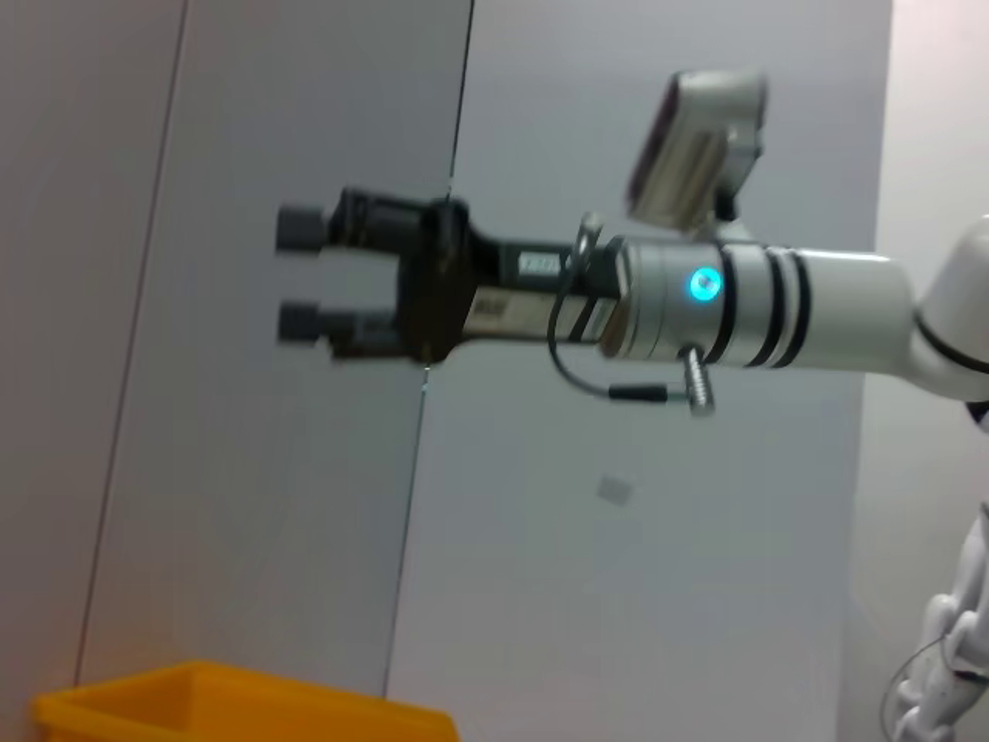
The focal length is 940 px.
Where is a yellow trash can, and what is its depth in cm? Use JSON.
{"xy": [232, 708], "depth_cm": 60.5}
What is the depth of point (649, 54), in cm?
91.4
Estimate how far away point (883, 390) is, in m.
2.41
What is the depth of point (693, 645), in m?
0.83
